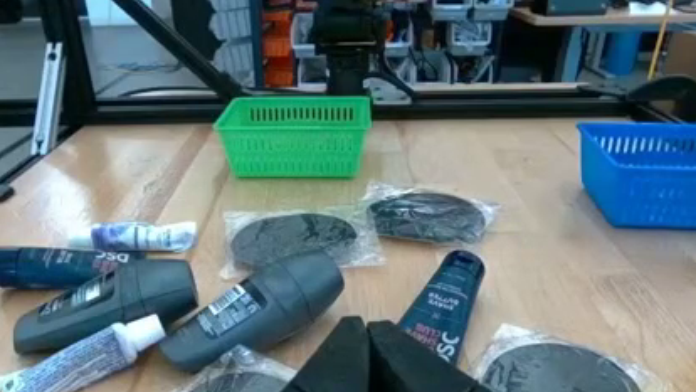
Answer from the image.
Q: Should the end effector go left or right so it's aligned with the white tube located at <69, 367>? Use a full sentence.
A: Measured against the claw, the white tube located at <69, 367> lies left.
Q: Tell me whether the jaws would still fall short of the discs located at <291, 236> once pushed 0.19 m along their axis. (Y/N)
A: Y
Q: how much do we shift the wrist sideways to center the fingers on the discs located at <291, 236>
Use a full sentence.
A: Measured left/right from the fingertips, the discs located at <291, 236> sit 0.025 m to the left.
Q: how far forward along the tool axis is the white tube located at <69, 367> relative to the finger tips
Use a full sentence.
A: To be level with the white tube located at <69, 367>, the gripper must still advance 0.153 m.
Q: I'm the arm. In my wrist camera, how far is the white tube located at <69, 367> above or below where I'm pointing? Use a full sentence.
A: Viewed through the wrist-mounted camera, the white tube located at <69, 367> is displaced vertically from the gripper's boresight by 0.106 m down.
